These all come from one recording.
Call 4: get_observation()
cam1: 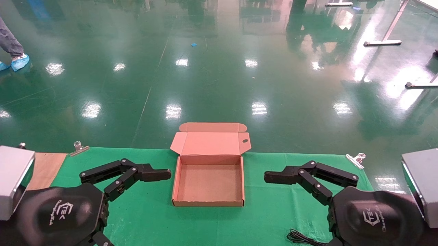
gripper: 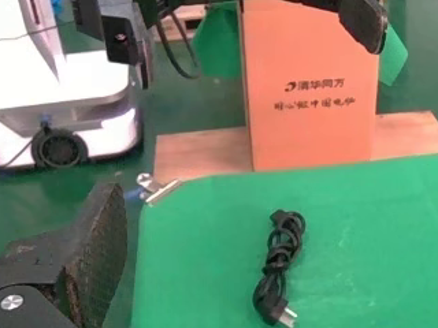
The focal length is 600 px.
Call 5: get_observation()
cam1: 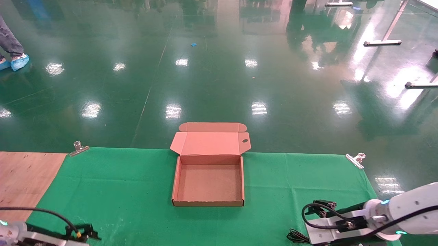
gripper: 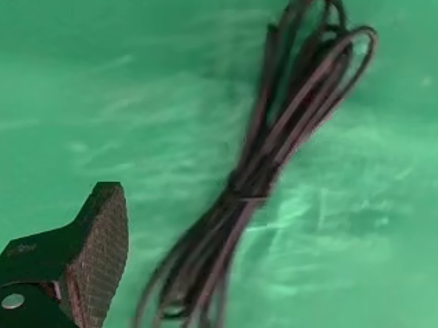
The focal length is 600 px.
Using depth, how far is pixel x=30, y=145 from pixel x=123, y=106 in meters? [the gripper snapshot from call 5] 0.04 m.
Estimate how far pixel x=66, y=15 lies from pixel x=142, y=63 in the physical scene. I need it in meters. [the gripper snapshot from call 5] 0.03 m.
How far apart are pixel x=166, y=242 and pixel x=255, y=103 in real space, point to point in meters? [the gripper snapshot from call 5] 0.07 m.
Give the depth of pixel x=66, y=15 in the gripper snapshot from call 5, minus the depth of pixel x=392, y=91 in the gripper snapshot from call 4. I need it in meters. -2.50 m.
